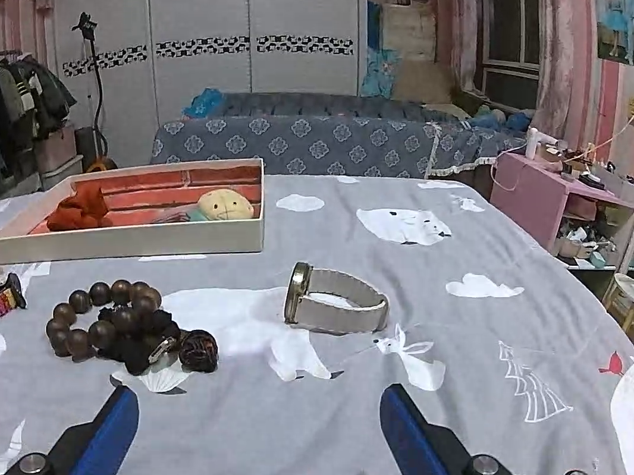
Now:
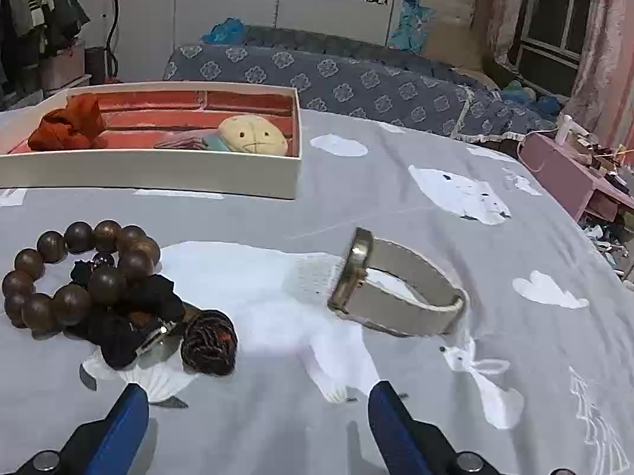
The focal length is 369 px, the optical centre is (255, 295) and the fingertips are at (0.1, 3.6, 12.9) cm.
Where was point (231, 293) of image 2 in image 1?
[213, 321]
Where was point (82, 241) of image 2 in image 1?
[103, 296]
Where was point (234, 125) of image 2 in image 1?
[209, 199]
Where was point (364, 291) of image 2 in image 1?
[305, 304]
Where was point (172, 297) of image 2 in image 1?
[171, 323]
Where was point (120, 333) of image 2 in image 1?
[136, 352]
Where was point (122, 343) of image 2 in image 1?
[139, 358]
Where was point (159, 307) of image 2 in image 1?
[163, 330]
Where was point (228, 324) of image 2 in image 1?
[210, 337]
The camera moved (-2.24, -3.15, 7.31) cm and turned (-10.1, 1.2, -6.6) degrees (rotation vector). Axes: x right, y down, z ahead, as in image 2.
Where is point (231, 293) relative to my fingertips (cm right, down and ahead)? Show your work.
In image 1: (213, 321)
Lens distortion: small
Without the rotation = (213, 321) rotated by (10.1, -1.2, 6.6) degrees = (206, 250)
Parallax in y = 250 - 293 = -43 px
Pixels from centre = 250 - 295 = -45 px
Depth = (focal length * move down - pixels from centre * move ahead) / parallax = (369 * (-3.15) - (-45) * 7.31) / (-43) = (-1162.35 - (-328.95)) / (-43) = -833.4 / (-43) = 19.4 cm
Right of the camera = (x - centre x) * depth / focal length = (231 - 255) * 19.4 / 369 = -1.3 cm
Down from the camera = (y - centre y) * depth / focal length = (293 - 295) * 19.4 / 369 = -0.1 cm
Offset = (right, down, depth) - fingertips = (-1.3, -0.1, 19.4) - (0.1, 3.6, 12.9) = (-1.4, -3.7, 6.5) cm
Is that point where the fingertips would close? no
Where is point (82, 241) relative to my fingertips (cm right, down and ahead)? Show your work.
In image 1: (103, 296)
Lens distortion: too large to triangulate
Estimated depth: about 21.0 cm
Right of the camera: about -10.7 cm
Down from the camera: about -3.3 cm
Offset = (right, down, depth) - fingertips = (-10.7, -3.3, 21.0) - (0.1, 3.6, 12.9) = (-10.8, -6.9, 8.1) cm
Is that point where the fingertips would close? no
